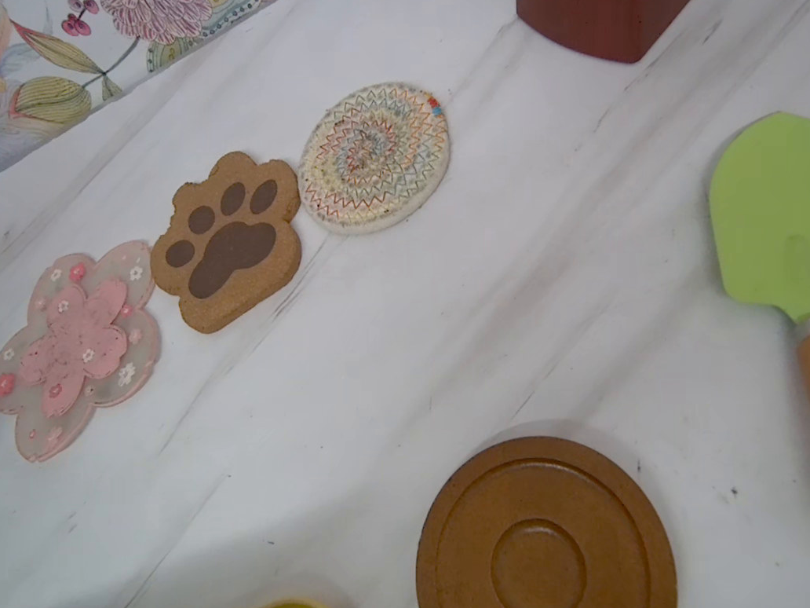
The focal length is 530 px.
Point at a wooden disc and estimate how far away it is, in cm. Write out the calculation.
Pixel: (547, 579)
Edge pixels: (417, 584), (675, 584)
Size in the image = 675 - 417 = 258 px
Actual size ≈ 10.7 cm
Distance from the camera = focal length * actual size / size in the image = 530 * 10.7 / 258 = 22.0 cm
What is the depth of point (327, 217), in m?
0.329
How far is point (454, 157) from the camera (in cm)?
32.1
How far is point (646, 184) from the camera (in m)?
0.275
